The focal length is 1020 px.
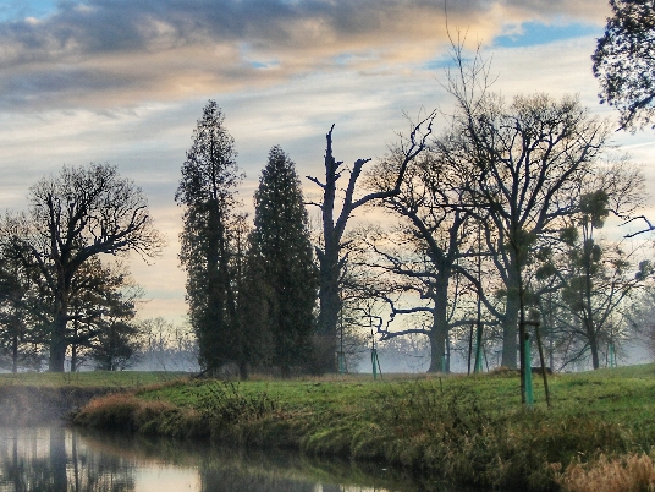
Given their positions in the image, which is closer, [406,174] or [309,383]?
[309,383]

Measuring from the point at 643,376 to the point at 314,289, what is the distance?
2183 cm

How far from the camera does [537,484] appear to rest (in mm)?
15359

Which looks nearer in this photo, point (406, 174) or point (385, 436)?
point (385, 436)

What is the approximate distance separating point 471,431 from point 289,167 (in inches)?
1345

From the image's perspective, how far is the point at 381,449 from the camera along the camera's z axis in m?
20.0

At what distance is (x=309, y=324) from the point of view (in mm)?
49641

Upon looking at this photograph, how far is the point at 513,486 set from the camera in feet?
52.3

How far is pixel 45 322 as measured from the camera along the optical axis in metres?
58.7

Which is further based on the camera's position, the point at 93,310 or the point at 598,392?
the point at 93,310

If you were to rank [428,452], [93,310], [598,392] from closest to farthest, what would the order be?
[428,452]
[598,392]
[93,310]

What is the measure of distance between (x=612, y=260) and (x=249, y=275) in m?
15.6

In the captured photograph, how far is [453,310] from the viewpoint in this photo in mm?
63380

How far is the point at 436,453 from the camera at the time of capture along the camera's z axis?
58.5 ft

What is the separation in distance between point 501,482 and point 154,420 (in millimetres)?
16345

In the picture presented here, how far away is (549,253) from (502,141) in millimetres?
9491

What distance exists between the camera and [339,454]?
2145cm

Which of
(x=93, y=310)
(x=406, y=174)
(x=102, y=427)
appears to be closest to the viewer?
(x=102, y=427)

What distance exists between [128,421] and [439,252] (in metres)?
20.4

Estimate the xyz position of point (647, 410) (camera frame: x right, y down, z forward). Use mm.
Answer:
(5299, 2746, 17609)

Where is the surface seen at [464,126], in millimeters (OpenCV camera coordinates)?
(4513, -3936, 34561)

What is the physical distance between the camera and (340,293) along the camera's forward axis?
189ft

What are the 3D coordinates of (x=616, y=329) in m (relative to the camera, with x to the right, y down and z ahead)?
(15.78, 4.62, 57.92)
